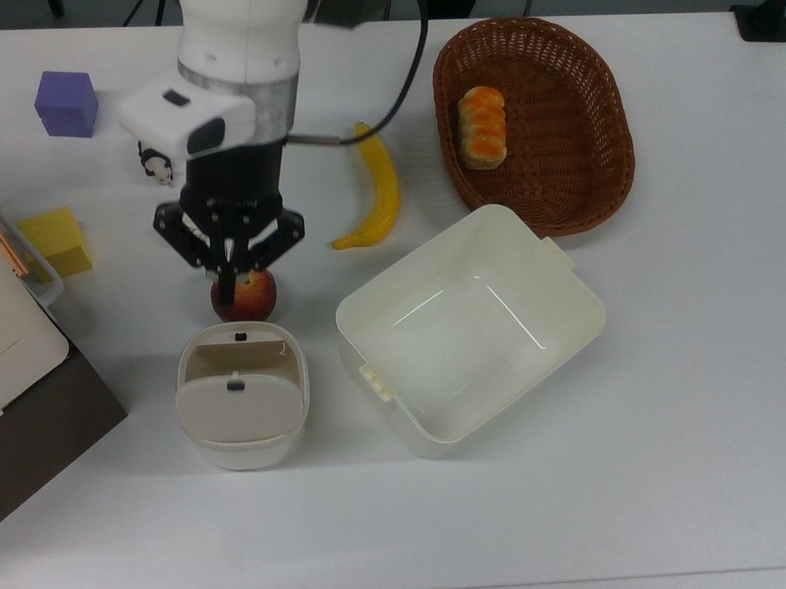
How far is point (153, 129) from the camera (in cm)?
48.0
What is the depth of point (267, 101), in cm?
50.3
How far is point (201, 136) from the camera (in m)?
0.487
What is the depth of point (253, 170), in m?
0.545
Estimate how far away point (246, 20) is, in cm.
46.3
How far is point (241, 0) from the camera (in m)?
0.454
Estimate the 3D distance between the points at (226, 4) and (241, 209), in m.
0.177
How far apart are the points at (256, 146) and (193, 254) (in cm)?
12.1
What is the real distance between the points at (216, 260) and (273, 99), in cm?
16.8
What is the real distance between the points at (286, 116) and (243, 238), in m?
0.119
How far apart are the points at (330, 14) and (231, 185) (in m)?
0.155
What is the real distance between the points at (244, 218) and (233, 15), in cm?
17.2
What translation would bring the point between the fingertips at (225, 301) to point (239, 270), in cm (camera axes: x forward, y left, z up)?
-3.8, -1.7, 2.7
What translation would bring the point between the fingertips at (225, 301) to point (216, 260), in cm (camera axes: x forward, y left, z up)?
-4.5, 0.2, 3.5
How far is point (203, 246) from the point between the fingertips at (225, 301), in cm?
5.9
